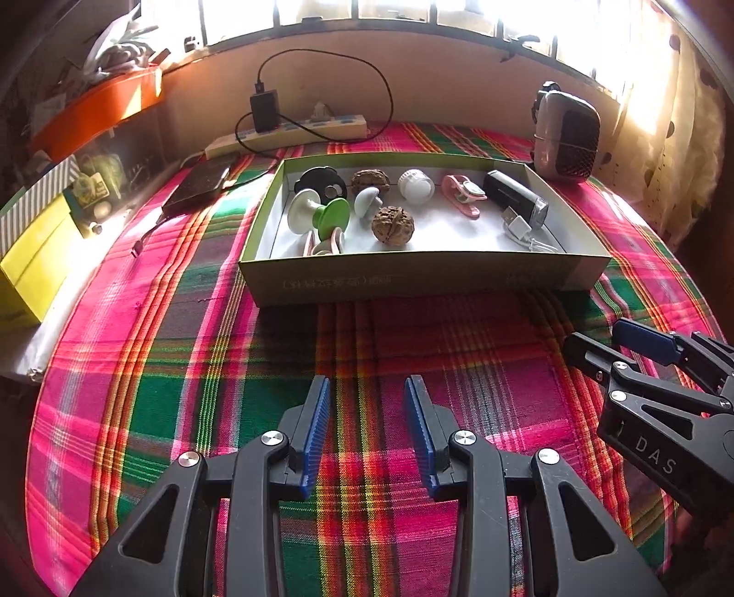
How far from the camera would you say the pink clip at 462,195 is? 22.5 cm
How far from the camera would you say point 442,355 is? 14.0 cm
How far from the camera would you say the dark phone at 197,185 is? 26.3 cm
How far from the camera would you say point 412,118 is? 44.9 cm
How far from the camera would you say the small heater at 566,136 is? 24.0 cm
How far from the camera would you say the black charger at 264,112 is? 33.2 cm
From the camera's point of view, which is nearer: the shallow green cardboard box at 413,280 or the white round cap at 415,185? The shallow green cardboard box
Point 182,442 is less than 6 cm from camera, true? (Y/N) N
